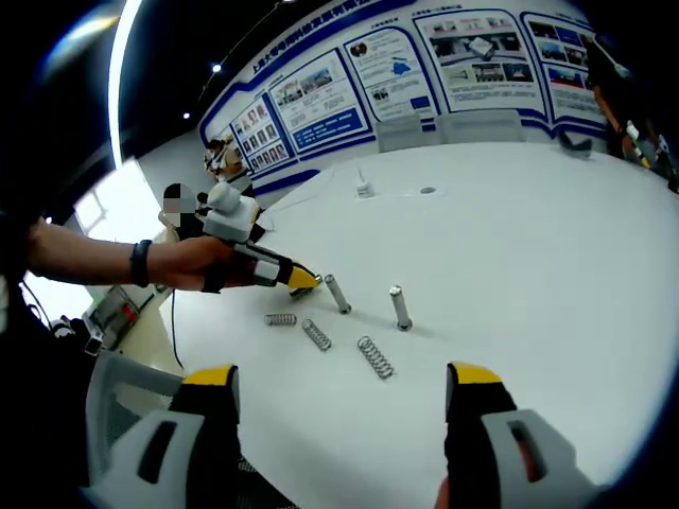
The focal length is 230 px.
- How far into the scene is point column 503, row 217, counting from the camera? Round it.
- 31 cm
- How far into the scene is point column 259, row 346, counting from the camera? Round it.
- 29 cm
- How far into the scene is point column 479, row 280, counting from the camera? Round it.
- 24 cm
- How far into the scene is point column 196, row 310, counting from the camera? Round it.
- 44 cm
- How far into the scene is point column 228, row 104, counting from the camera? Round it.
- 263 cm
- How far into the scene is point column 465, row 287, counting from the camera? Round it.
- 24 cm
